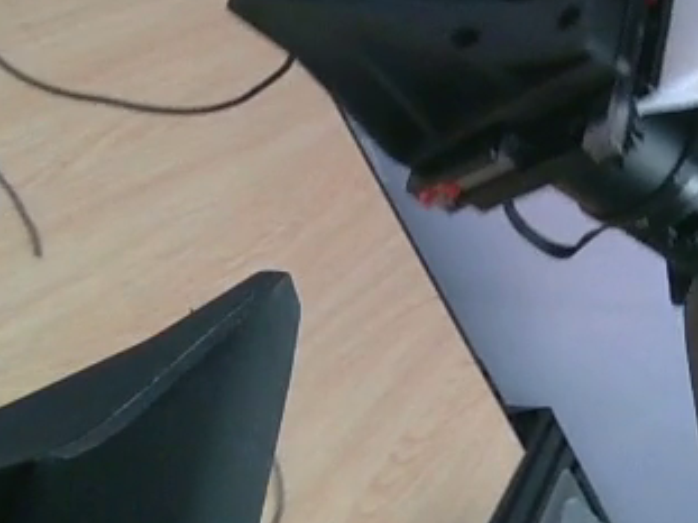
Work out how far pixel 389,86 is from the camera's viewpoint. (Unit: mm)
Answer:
Maybe 269 millimeters.
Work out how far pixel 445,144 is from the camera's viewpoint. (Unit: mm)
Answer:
Maybe 271 millimeters.
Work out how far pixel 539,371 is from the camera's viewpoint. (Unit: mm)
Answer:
Maybe 938 millimeters.
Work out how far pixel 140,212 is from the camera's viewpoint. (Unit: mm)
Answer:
Maybe 625 millimeters.
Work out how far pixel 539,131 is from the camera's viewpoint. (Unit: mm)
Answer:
Maybe 246 millimeters.
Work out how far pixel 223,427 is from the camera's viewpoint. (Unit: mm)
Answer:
Maybe 116 millimeters.
